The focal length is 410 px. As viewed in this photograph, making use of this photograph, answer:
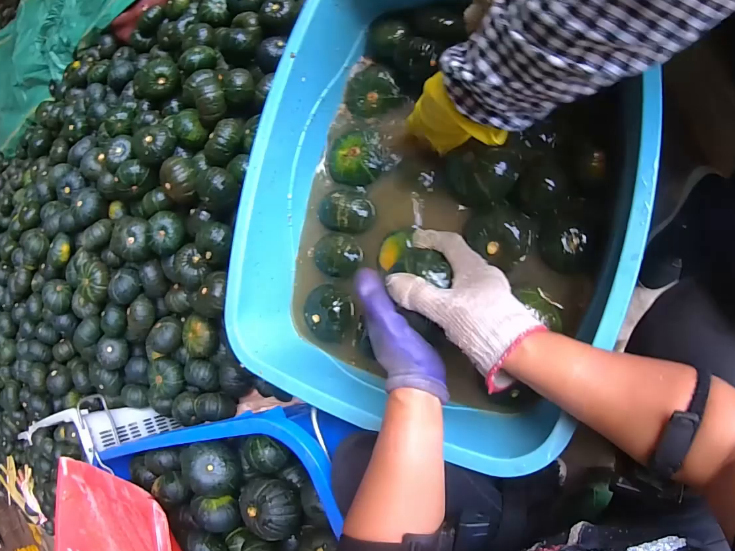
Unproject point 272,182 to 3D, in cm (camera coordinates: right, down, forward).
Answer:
(-13.0, -12.7, 53.5)

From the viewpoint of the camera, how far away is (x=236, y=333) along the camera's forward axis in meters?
0.52

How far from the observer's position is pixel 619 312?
12.67 inches

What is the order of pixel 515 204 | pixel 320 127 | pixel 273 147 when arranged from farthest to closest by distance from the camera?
pixel 320 127 → pixel 273 147 → pixel 515 204

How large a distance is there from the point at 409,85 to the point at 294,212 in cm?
25.1

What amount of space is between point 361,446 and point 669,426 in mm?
303

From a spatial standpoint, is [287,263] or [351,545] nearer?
[351,545]

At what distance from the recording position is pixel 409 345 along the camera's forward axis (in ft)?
1.21

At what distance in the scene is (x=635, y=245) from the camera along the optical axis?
0.32 m

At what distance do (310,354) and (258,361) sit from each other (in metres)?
0.08

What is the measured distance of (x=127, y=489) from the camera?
0.46 m

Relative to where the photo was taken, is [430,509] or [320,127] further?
[320,127]

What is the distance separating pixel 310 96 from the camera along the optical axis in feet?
1.78

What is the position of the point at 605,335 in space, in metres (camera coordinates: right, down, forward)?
(0.219, 0.053, 0.327)

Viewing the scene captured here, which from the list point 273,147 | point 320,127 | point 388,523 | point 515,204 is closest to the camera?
point 388,523

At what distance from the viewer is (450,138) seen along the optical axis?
0.49m

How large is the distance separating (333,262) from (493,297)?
288 mm

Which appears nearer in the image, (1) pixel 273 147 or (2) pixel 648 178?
(2) pixel 648 178

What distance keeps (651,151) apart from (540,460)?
1.058ft

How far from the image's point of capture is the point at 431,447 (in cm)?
35.3

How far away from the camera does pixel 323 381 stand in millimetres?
494

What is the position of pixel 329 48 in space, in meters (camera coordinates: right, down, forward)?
(-0.057, -0.332, 0.527)

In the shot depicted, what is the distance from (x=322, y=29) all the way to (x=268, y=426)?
53.0 centimetres
